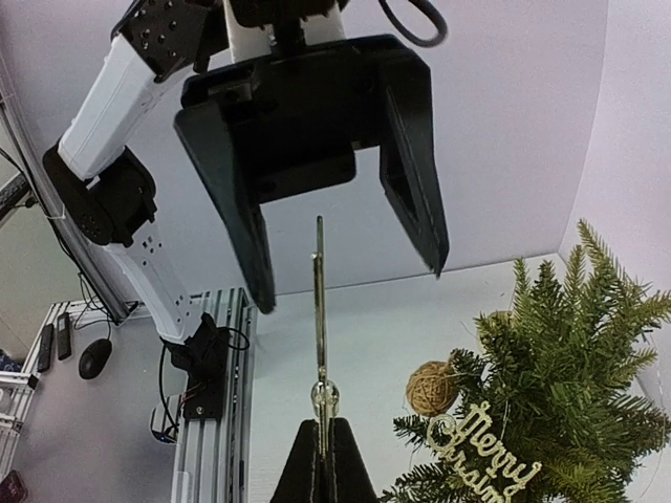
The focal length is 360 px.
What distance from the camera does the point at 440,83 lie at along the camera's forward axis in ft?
1.639

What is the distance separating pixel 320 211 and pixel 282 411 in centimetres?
35.4

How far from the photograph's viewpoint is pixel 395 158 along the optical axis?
0.155 m

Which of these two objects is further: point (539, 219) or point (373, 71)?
point (539, 219)

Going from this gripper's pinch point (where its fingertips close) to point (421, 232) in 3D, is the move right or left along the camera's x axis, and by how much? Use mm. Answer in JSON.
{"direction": "right", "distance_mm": 32}

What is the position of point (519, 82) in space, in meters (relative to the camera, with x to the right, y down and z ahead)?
(0.317, -0.282, 0.497)

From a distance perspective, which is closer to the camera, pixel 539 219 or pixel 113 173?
pixel 113 173

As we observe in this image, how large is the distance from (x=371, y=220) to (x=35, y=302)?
4.888 ft

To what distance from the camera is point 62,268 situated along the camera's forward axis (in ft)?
3.644

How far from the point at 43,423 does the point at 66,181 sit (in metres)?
0.591

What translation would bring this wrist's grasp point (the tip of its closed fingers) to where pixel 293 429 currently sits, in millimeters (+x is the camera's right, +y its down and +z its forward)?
(-57, 234, 440)

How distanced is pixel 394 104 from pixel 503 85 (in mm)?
513

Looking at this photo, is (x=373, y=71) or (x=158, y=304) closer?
(x=373, y=71)

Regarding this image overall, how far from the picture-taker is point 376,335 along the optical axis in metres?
0.656

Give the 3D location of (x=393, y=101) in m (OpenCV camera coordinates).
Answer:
(0.023, -0.054, 0.120)

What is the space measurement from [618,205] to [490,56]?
37.1 centimetres

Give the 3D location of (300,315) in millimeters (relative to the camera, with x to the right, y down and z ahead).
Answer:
(-56, 128, 714)

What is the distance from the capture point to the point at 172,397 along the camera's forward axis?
1.916 ft

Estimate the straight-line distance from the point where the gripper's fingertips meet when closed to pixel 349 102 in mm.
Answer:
125

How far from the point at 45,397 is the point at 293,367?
57.8 centimetres

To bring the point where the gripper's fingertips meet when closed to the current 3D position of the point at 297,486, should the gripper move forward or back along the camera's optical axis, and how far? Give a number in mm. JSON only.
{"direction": "back", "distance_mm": 31}

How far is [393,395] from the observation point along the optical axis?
0.557m

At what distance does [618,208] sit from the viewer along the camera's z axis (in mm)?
526

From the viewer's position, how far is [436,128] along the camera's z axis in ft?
1.804

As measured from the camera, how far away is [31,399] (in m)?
0.580

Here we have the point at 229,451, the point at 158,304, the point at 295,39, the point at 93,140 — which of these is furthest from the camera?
the point at 229,451

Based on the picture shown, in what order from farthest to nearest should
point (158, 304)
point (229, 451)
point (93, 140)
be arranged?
point (229, 451) > point (158, 304) > point (93, 140)
